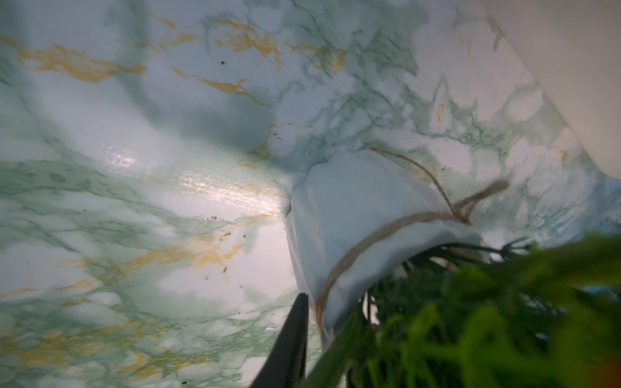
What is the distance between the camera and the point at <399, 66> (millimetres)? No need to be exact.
approximately 130 mm

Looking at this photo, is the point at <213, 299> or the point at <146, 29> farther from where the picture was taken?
the point at <213, 299>

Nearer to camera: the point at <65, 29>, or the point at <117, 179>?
the point at <65, 29>

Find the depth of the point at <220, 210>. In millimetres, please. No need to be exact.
approximately 132 mm

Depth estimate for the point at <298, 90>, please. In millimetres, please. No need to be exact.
approximately 118 mm

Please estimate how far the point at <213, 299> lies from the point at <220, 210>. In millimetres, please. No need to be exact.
approximately 73 mm

